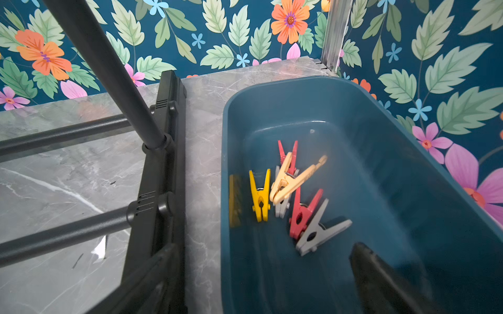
Query: Point to any clothespins.
Result: (x=286, y=194)
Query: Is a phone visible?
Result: no
Query: The distance from the gripper fingertips to the blue bin at (x=408, y=177) is what? In centimeters, please. Leave out the unit.
Result: 15.5
